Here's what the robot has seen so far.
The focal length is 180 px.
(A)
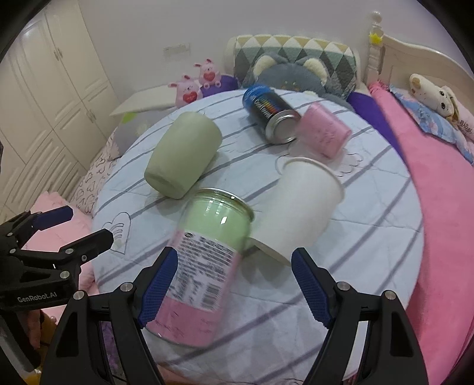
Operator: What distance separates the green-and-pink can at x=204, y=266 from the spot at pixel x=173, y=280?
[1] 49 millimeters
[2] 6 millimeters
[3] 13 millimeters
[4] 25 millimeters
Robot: 4
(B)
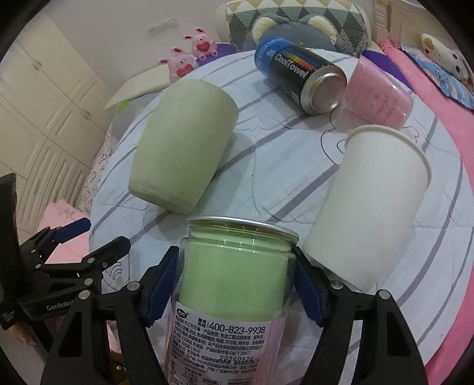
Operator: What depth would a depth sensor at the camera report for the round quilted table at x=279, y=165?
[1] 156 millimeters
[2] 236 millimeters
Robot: 1
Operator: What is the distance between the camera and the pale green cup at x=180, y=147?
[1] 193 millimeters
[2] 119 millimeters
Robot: 2
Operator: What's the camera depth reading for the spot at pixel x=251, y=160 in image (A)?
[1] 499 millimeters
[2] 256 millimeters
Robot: 2
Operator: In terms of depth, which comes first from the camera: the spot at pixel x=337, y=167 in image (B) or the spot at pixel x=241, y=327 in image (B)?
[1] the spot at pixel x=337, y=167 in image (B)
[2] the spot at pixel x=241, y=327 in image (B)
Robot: 2
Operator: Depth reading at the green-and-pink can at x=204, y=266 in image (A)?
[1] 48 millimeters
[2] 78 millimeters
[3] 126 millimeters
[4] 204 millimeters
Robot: 3
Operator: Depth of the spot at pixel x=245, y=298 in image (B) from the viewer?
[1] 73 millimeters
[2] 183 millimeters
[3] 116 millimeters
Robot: 1
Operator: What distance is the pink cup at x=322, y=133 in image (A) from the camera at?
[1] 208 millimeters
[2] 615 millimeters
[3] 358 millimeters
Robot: 1
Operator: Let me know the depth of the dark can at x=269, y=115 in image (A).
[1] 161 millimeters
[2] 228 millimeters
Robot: 2
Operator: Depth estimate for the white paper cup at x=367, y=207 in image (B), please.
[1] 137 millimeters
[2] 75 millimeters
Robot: 2
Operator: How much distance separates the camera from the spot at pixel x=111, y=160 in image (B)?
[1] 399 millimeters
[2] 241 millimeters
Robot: 2
